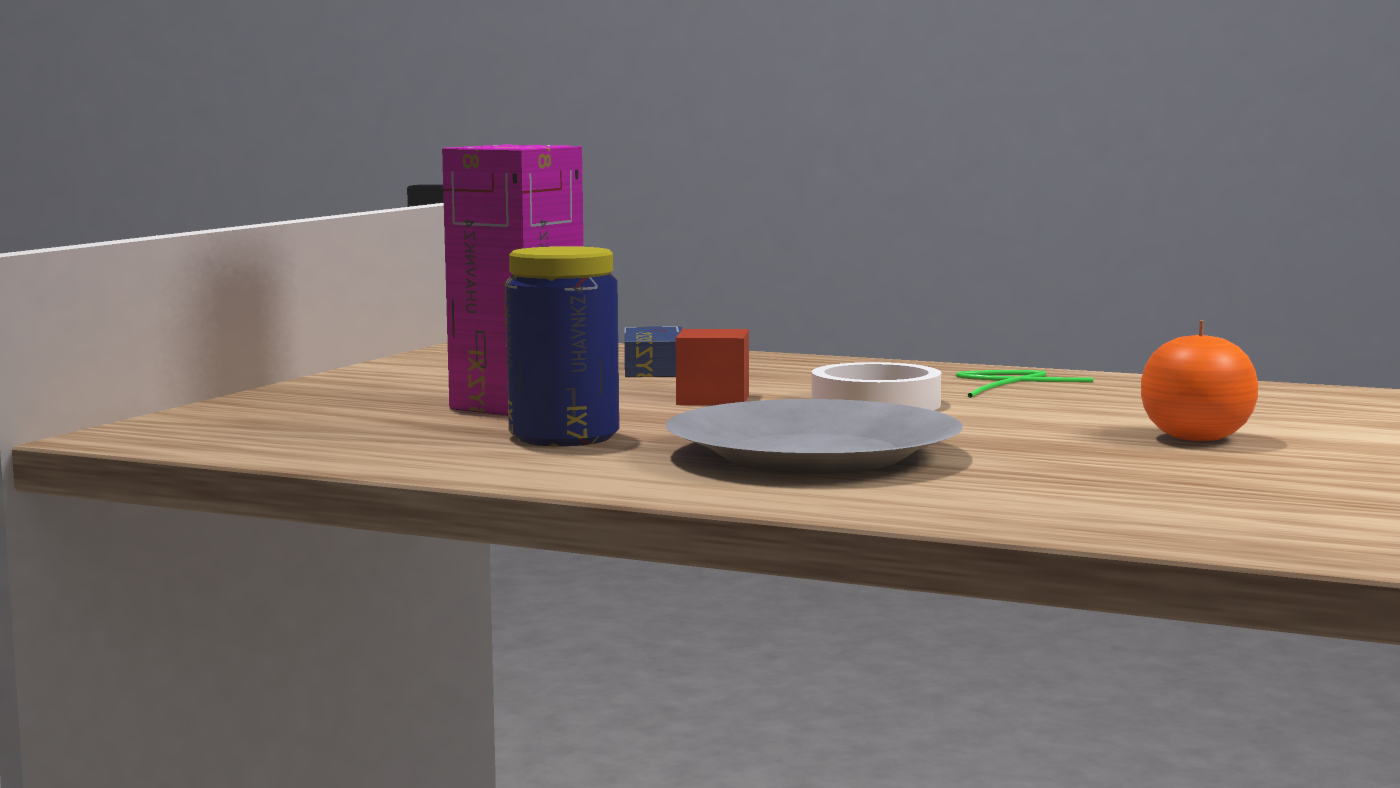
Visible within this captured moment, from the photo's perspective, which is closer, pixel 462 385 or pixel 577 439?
pixel 577 439

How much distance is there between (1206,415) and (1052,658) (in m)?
2.332

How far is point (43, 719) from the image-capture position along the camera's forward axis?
1.268m

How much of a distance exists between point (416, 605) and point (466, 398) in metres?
0.397

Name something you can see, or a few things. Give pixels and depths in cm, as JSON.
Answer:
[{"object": "plate", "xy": [814, 433], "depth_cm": 123.5}]

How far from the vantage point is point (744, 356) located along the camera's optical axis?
1.362 metres

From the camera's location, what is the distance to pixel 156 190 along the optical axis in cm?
500.6

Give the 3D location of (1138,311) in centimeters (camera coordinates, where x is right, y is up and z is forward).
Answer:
(102.7, 19.3, 438.0)

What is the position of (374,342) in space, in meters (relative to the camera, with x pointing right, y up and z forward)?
(-0.278, 0.044, 1.598)

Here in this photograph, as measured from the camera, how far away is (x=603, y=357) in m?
1.214

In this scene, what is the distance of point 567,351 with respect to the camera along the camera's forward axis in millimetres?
1200

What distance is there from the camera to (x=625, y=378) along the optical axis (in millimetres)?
1492

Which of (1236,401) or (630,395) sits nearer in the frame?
(1236,401)

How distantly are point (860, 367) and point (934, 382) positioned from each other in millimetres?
79

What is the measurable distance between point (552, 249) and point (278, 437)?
22.3 cm

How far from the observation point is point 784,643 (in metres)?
3.550

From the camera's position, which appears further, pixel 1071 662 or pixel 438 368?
pixel 1071 662

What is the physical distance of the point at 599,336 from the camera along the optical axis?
1.209m
